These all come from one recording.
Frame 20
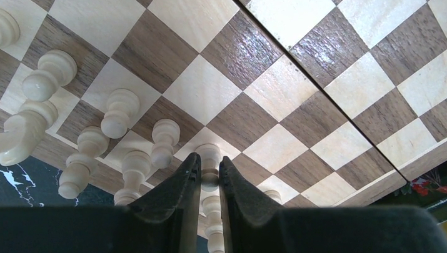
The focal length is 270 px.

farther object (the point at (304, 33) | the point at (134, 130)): the point at (134, 130)
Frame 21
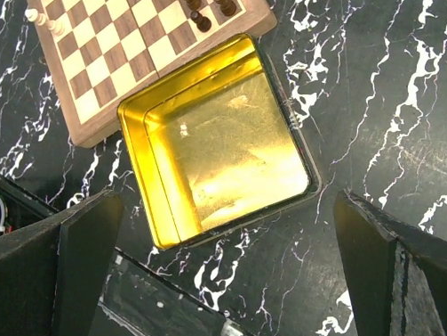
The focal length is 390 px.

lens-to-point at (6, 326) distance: 8.2 cm
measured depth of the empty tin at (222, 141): 42.6 cm
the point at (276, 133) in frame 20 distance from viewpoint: 16.2 cm
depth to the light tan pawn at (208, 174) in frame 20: 14.4 cm
